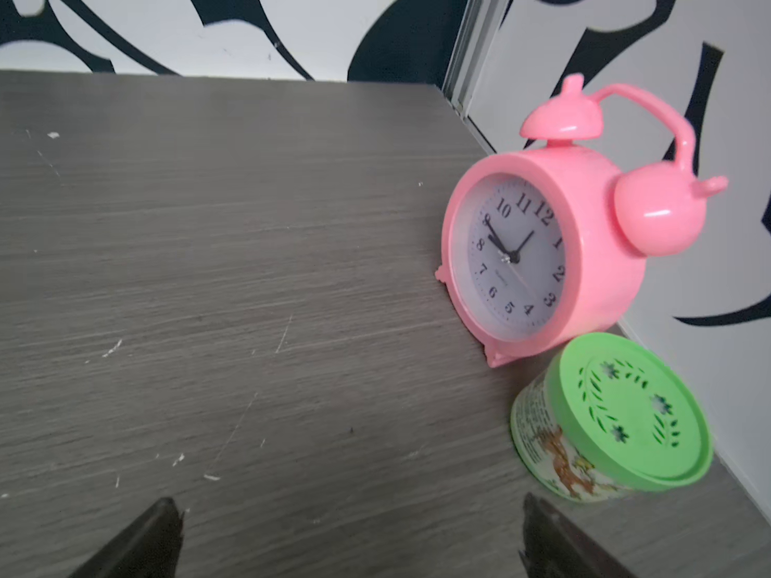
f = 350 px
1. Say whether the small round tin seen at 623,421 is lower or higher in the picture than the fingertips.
higher
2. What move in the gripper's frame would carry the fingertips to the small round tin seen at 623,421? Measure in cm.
right by 11.5 centimeters, down by 2.2 centimeters, forward by 5.8 centimeters
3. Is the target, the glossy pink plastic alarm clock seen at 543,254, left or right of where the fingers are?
right
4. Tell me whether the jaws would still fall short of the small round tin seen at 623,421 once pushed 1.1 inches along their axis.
yes
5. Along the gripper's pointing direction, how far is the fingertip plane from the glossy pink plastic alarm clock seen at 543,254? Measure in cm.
11.8 centimeters
